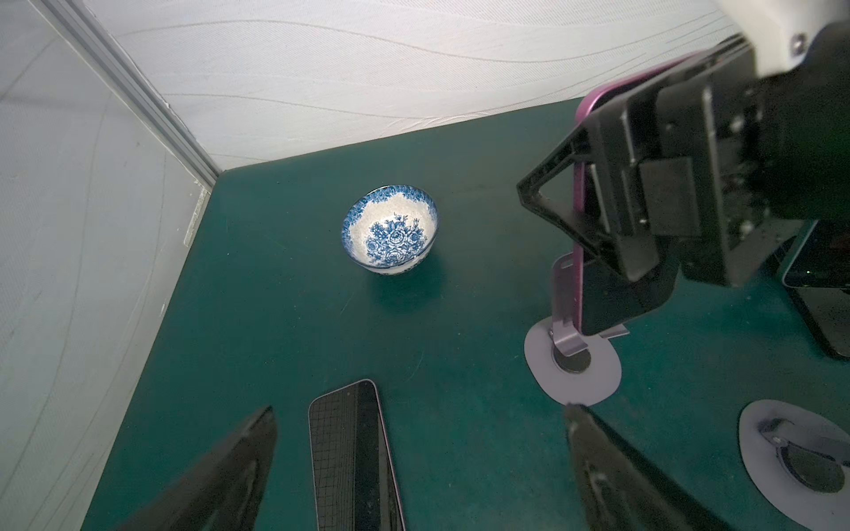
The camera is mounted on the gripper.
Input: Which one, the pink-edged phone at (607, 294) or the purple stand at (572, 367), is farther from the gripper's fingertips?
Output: purple stand
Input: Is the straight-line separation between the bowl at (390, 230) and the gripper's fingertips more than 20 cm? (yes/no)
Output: Yes
